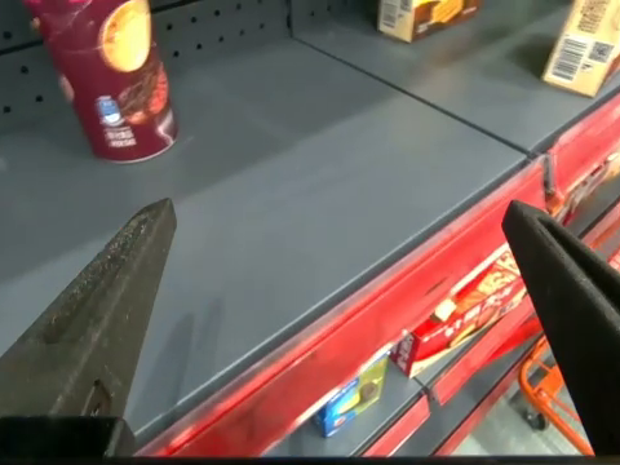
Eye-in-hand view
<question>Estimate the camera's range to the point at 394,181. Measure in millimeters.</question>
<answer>313 millimeters</answer>
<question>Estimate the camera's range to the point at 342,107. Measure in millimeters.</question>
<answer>378 millimeters</answer>
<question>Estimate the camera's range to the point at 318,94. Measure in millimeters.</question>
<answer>391 millimeters</answer>
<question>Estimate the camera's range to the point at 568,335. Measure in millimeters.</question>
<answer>93 millimeters</answer>
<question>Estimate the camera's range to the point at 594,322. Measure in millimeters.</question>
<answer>85 millimeters</answer>
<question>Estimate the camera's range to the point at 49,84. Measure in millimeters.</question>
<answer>348 millimeters</answer>
